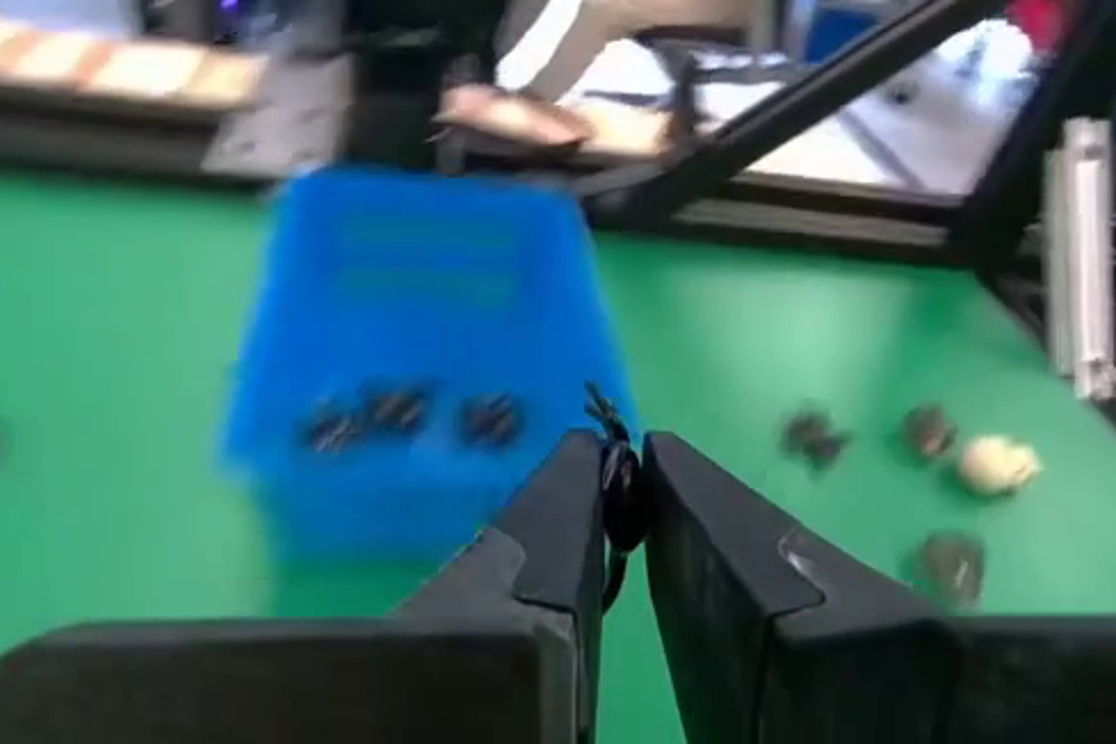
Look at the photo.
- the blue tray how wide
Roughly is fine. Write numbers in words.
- five inches
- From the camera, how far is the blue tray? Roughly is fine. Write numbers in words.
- thirteen inches
